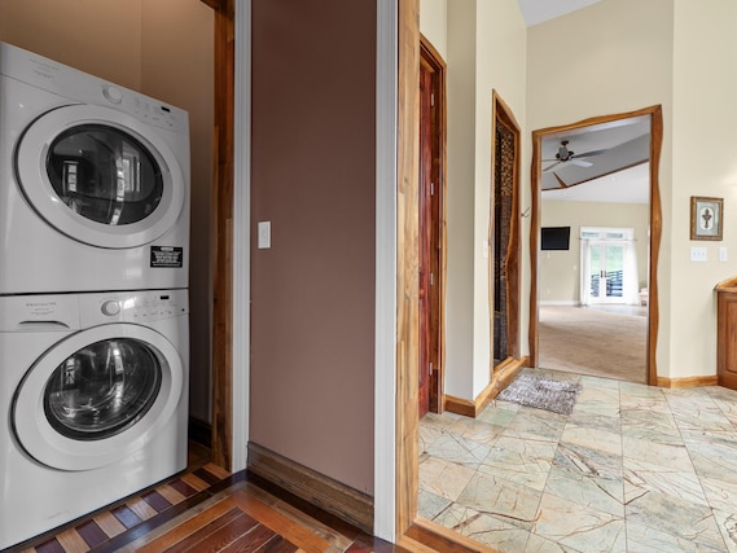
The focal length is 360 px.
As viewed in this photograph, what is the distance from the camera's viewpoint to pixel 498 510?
1.42m

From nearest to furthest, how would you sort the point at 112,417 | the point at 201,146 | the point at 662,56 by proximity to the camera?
the point at 112,417
the point at 201,146
the point at 662,56

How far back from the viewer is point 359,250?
4.27 ft

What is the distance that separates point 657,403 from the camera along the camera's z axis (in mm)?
2610

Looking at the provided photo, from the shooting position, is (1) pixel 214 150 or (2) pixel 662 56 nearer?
(1) pixel 214 150

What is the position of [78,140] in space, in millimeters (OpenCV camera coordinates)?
(-1073, -503, 1319)

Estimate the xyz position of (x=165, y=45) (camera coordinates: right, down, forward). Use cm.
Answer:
(-119, -135, 208)

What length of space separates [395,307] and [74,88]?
4.56ft

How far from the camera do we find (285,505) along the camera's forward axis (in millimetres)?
1424

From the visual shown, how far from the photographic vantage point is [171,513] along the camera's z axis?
138 cm

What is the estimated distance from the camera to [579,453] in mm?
1873

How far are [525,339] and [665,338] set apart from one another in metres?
1.08

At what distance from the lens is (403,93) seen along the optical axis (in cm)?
123

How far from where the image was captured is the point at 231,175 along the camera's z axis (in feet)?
5.32

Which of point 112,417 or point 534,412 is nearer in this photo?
point 112,417

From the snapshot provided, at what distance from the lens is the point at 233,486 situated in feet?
5.09

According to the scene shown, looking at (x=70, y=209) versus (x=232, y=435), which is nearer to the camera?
(x=70, y=209)

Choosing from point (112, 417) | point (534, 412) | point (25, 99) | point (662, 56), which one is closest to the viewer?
point (25, 99)

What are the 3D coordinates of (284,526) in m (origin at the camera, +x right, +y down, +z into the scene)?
(-0.31, 0.92, 1.32)

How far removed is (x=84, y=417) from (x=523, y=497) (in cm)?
179

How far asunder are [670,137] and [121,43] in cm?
407

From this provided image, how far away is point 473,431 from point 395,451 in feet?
3.60

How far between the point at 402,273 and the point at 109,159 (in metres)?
1.24
